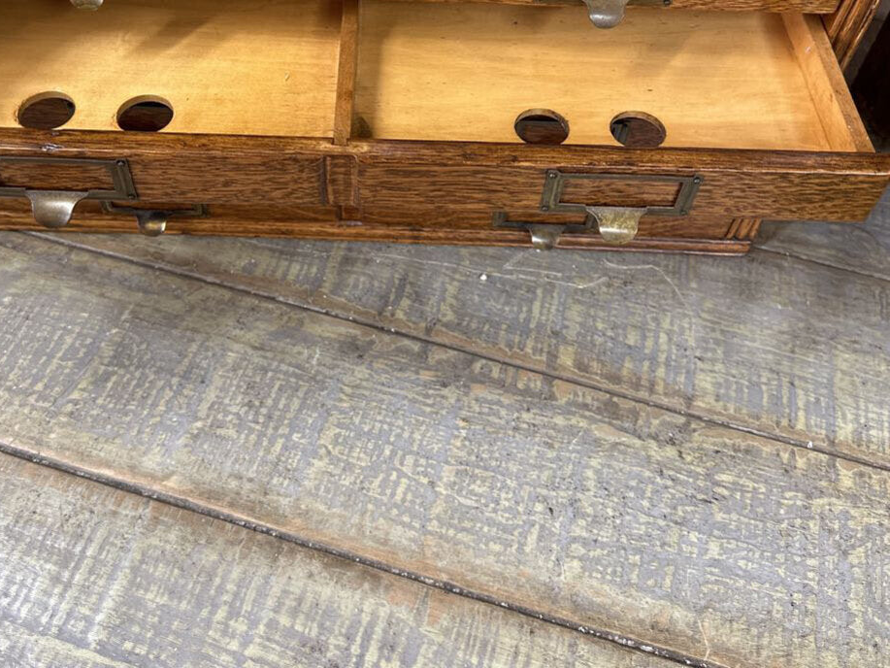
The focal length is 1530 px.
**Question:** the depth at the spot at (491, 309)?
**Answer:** 79.2 cm

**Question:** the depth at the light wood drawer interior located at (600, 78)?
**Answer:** 79.3 cm

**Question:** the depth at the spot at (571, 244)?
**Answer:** 80.9 cm

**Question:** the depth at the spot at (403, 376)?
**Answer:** 76.4 cm

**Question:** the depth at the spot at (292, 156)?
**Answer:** 71.1 cm

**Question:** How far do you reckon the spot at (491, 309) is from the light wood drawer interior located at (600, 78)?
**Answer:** 13.3 cm

